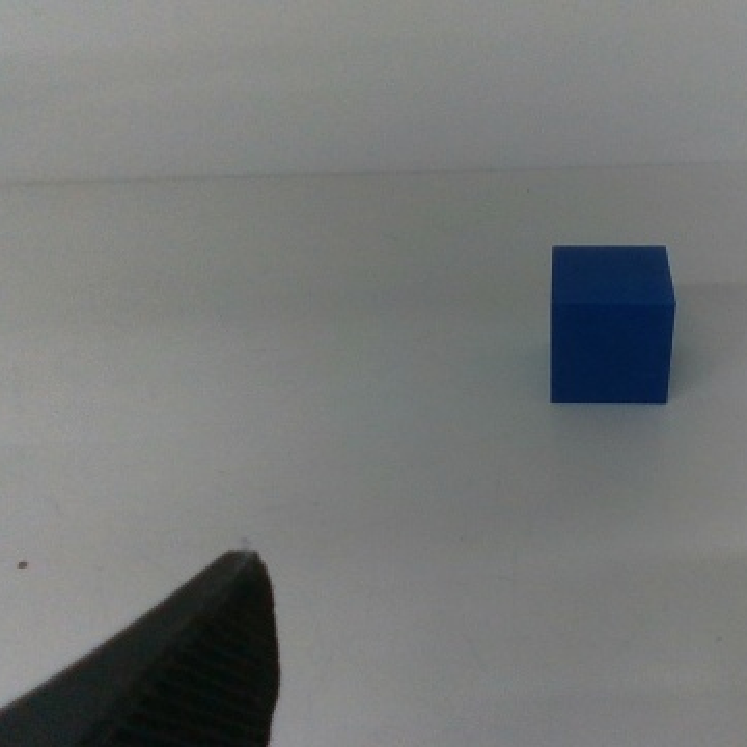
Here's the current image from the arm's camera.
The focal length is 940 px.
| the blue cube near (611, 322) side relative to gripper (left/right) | right |
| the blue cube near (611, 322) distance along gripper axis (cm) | 25.3 |
